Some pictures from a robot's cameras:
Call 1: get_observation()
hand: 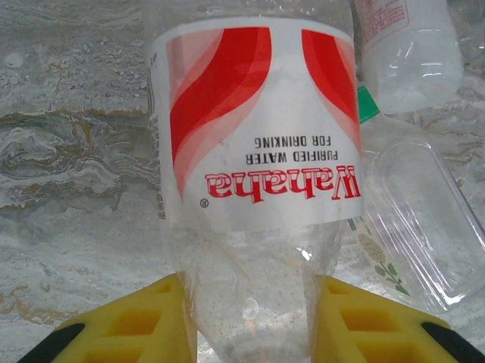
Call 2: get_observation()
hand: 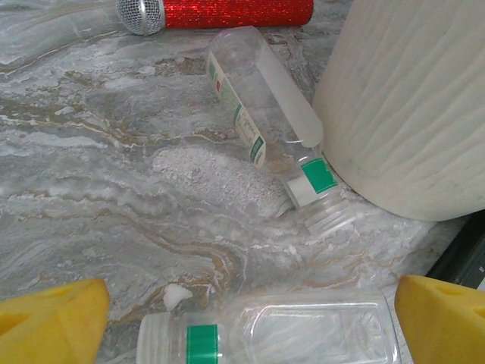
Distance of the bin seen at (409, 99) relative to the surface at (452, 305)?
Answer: Around 160 millimeters.
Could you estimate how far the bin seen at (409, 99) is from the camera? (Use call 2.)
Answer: Around 193 millimeters.
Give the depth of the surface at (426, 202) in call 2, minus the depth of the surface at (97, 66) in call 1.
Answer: 56 millimeters.
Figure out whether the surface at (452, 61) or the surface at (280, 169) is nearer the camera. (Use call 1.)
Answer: The surface at (280, 169).
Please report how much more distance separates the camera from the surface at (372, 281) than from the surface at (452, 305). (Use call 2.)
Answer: Around 190 millimeters.
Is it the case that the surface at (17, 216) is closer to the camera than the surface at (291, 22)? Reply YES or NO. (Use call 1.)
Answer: NO.
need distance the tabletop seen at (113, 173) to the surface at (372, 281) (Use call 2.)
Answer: Around 247 millimeters.
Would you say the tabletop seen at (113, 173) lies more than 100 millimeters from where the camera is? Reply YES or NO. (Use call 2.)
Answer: YES.
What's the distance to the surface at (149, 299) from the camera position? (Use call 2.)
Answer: Around 225 millimeters.
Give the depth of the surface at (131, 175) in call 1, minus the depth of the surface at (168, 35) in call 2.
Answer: -152 millimeters.
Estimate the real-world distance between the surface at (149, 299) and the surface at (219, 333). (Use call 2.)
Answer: Around 71 millimeters.
